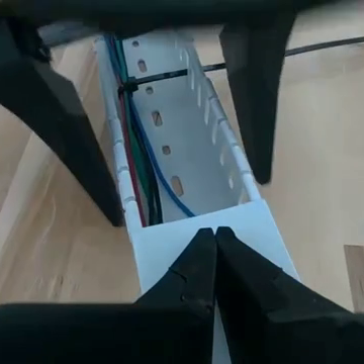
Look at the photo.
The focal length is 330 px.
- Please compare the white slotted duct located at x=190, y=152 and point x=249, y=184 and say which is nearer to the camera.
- Point x=249, y=184
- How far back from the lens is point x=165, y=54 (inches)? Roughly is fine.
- 6 inches
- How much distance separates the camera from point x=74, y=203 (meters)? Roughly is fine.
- 0.15 meters
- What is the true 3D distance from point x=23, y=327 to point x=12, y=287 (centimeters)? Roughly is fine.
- 12 centimeters
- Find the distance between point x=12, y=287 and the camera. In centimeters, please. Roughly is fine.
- 14 centimeters
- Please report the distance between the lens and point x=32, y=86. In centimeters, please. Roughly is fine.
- 11 centimeters
